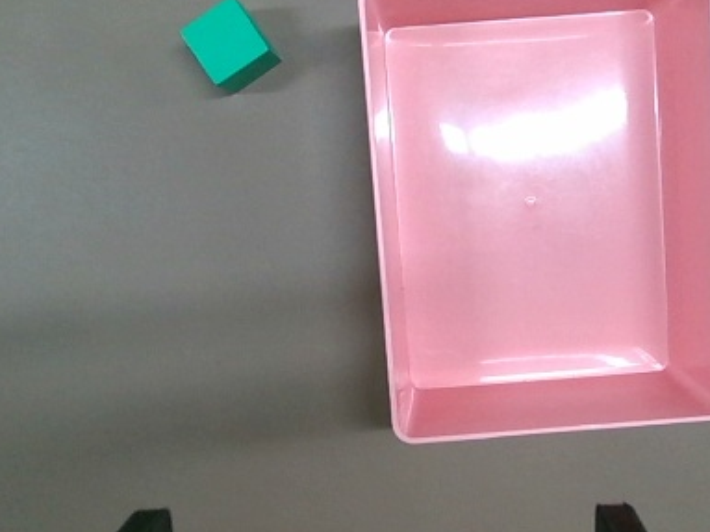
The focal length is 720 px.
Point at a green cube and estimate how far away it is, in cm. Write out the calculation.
Location: (225, 36)
Edges: (206, 11), (253, 80)
Size in the image = sqrt((253 - 206)^2 + (80 - 11)^2) = 83 px
True size ≈ 6.0 cm
Depth = focal length * true size / size in the image = 720 * 6.0 / 83 = 52.0 cm
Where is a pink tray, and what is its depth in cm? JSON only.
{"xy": [545, 101], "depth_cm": 57.6}
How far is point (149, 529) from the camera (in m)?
0.138
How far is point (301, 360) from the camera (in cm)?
60.0
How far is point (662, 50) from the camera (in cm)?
55.7
